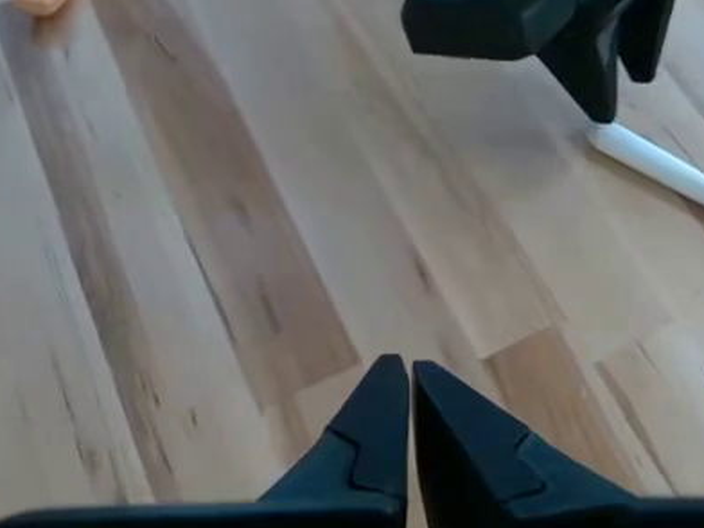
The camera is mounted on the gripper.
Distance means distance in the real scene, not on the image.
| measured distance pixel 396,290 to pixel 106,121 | 14.8 centimetres |
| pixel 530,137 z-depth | 28.4 centimetres |
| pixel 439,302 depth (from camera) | 24.2 centimetres |
